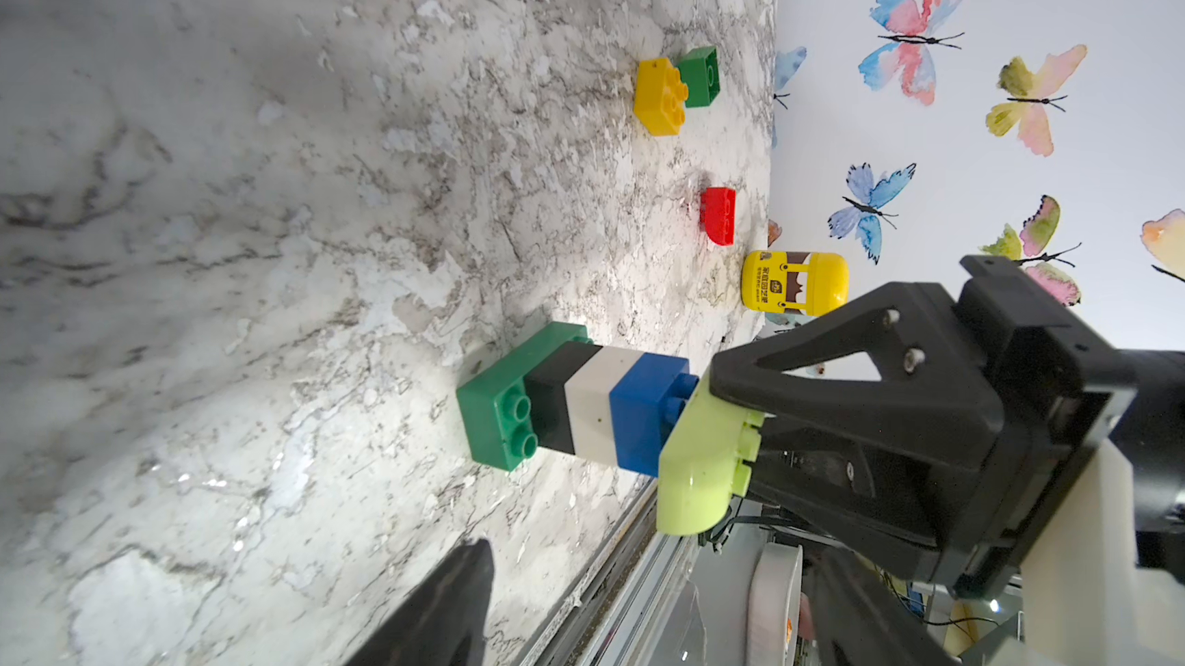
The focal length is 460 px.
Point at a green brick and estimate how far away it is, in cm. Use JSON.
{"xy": [493, 396], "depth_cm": 16.8}
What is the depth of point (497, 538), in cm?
20.2
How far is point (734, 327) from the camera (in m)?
0.570
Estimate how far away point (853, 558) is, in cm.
8.1
